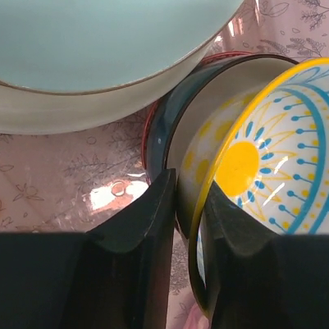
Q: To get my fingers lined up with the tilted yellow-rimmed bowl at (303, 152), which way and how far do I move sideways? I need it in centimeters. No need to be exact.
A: 7cm to the right to line up with the tilted yellow-rimmed bowl at (303, 152).
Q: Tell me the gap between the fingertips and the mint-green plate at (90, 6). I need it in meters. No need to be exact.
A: Close to 0.09m.
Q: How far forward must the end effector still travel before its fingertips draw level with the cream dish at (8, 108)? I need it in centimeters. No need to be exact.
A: 3cm from the fingertips.
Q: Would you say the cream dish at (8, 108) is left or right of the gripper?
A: Left.
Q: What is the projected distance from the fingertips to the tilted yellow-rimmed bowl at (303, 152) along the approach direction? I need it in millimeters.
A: Approximately 35mm.
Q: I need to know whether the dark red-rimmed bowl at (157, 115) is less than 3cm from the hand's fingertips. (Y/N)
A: N
